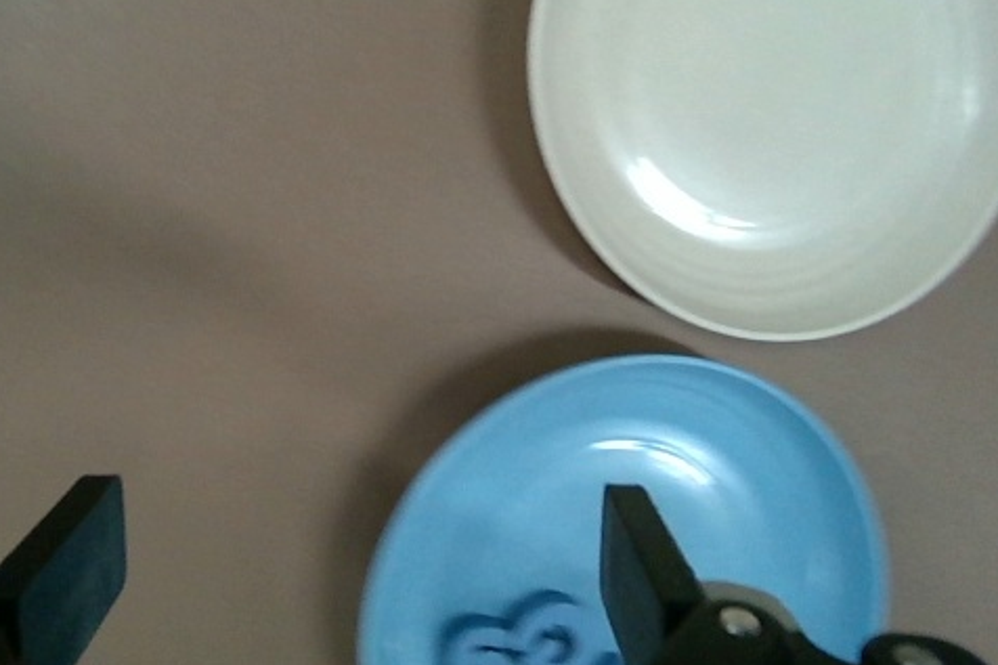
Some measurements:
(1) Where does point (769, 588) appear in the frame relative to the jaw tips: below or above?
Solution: below
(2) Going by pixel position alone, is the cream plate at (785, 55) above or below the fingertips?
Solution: above
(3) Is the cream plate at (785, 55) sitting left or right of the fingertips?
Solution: right
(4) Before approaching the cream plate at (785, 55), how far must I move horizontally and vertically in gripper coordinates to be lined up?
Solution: 15.3 centimetres to the right; 11.0 centimetres up
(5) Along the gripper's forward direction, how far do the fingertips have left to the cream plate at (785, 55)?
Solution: 15.9 centimetres
